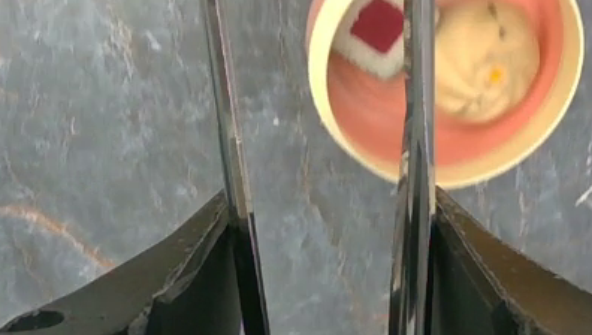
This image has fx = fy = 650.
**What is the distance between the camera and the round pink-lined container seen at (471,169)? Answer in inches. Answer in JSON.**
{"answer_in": 11.5}

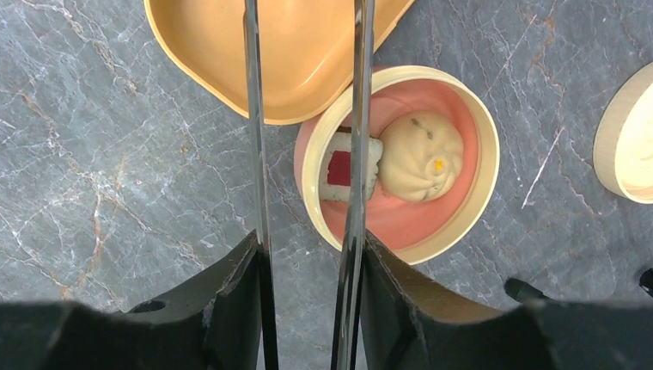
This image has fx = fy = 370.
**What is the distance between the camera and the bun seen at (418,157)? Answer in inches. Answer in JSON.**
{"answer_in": 8.7}

